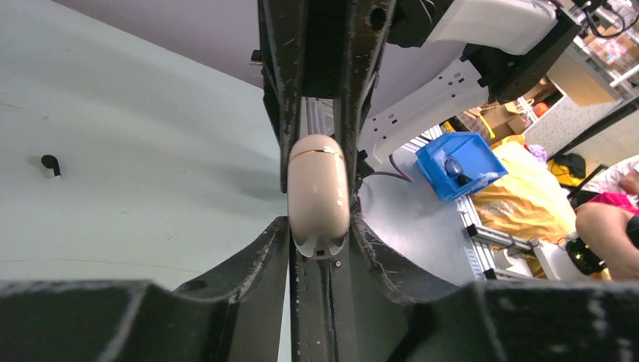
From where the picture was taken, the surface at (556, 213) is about 114.8 centimeters away.
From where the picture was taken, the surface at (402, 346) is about 5.8 centimeters away.
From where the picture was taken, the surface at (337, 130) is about 14.9 centimeters away.
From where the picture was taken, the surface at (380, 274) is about 8.2 centimeters away.
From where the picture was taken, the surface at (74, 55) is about 49.7 centimeters away.
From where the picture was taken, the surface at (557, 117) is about 325.1 centimeters away.
